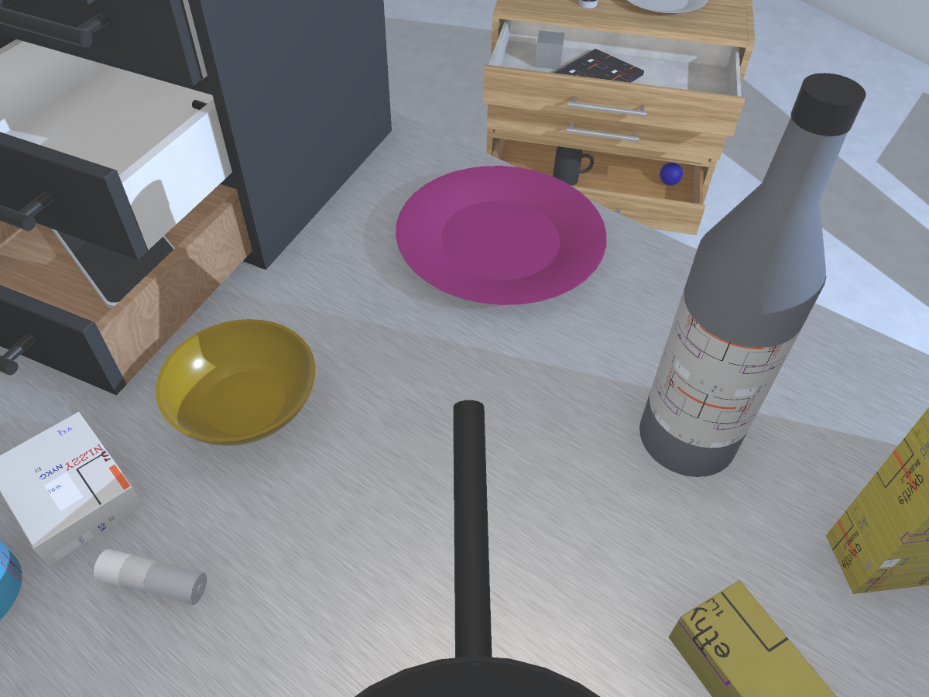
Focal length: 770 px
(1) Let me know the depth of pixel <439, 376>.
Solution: 63.9 centimeters
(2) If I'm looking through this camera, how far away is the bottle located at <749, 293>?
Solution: 43.9 centimeters
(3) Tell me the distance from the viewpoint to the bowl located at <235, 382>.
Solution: 62.6 centimeters
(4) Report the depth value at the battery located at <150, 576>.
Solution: 50.0 centimeters
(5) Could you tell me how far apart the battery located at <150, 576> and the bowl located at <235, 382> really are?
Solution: 17.6 centimeters
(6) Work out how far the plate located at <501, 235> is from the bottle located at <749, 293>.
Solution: 34.5 centimeters
